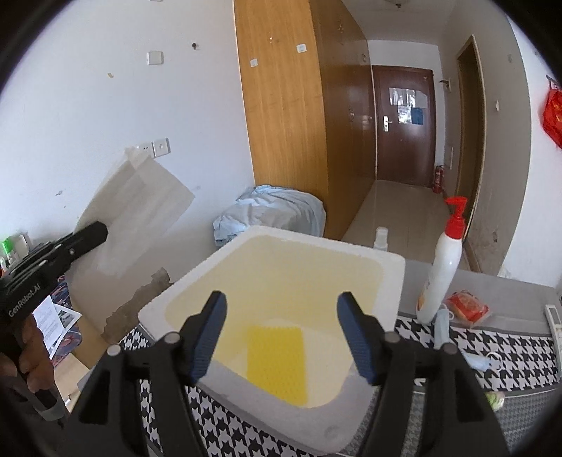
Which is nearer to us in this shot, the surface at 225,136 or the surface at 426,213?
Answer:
The surface at 225,136
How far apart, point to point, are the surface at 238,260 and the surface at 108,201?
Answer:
14 cm
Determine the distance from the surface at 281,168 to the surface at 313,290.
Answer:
133 cm
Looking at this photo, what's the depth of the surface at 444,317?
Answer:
23 cm
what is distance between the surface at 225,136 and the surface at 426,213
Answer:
234 cm
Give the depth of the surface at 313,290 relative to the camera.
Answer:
24 cm
